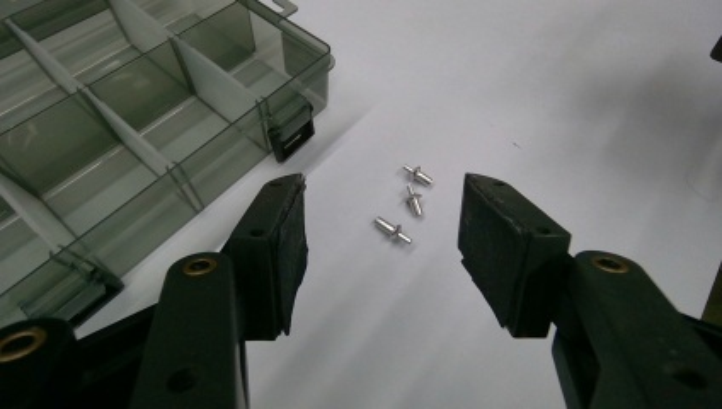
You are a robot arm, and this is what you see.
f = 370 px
Q: Find the distance between the spot at x=446, y=26 and the camera.
A: 10.6 in.
Q: How far away does the spot at x=469, y=331 sit from the point where this was shot?
A: 6.6 in.
Q: How far from the camera would you say the spot at x=433, y=36 is?
A: 10.3 in.
Q: Compared with the spot at x=699, y=84, is the spot at x=487, y=259 farther from the camera? (Y/N)
A: N.
Q: What distance separates the spot at x=366, y=91 from the camera?
A: 9.1 in.
Q: camera to the spot at x=540, y=271 distance pls
A: 2.9 in.
Q: what is distance between the spot at x=699, y=84 and the spot at x=540, y=271
A: 11.5 in.
